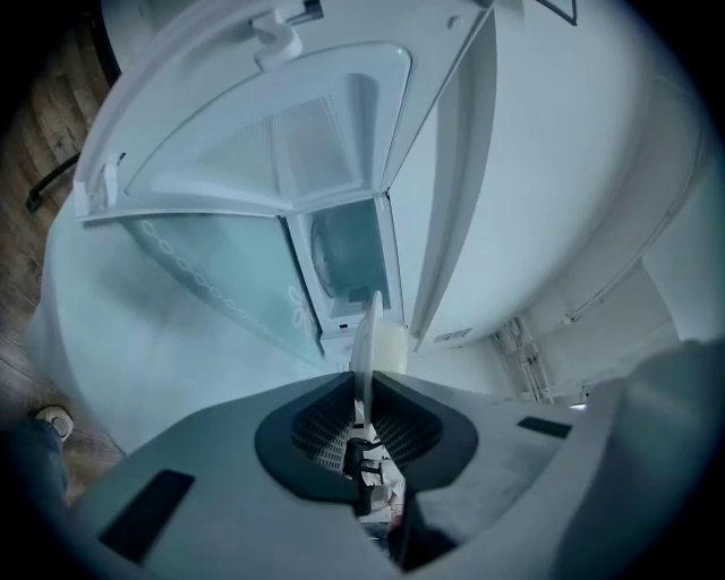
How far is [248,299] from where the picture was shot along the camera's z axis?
24.7 cm

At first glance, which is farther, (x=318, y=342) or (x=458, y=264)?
(x=458, y=264)

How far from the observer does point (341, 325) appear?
0.484 metres

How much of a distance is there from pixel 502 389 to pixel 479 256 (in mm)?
2953

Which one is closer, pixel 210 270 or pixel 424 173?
pixel 210 270

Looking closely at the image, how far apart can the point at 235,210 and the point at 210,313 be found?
0.497ft

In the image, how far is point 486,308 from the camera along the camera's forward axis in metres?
1.712

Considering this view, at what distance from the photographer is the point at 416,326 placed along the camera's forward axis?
2214mm

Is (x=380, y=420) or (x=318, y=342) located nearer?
(x=380, y=420)

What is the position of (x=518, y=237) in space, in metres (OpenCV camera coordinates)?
(1.021, -0.346, 0.864)

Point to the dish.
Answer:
(365, 337)

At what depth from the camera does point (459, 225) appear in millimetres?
890

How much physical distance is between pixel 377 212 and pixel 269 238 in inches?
9.54

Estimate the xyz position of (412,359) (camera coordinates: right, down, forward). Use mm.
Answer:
(919, 1271, 2916)

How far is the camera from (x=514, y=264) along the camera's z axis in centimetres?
110.2

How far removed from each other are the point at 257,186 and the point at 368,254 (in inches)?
19.53

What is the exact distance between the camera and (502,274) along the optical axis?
1.196 m

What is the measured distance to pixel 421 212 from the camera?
34.26 inches
